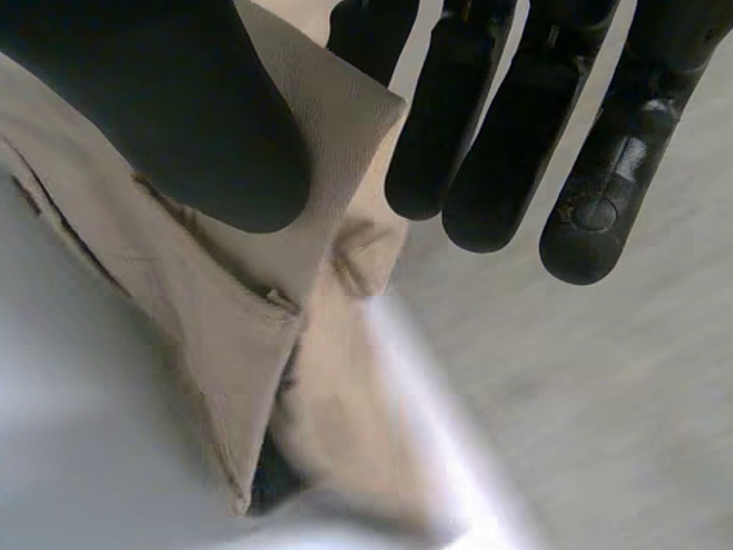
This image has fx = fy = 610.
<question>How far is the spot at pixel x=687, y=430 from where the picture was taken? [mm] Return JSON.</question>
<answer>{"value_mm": 504}</answer>
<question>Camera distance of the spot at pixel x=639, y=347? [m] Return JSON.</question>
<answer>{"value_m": 0.524}</answer>
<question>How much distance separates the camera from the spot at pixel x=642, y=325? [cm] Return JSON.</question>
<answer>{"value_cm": 52.4}</answer>
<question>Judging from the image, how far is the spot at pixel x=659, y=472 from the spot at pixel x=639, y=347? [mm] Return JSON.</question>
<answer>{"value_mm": 107}</answer>
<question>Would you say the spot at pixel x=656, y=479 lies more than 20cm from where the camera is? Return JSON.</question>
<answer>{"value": true}</answer>
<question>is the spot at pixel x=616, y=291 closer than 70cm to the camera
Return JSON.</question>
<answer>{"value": true}</answer>
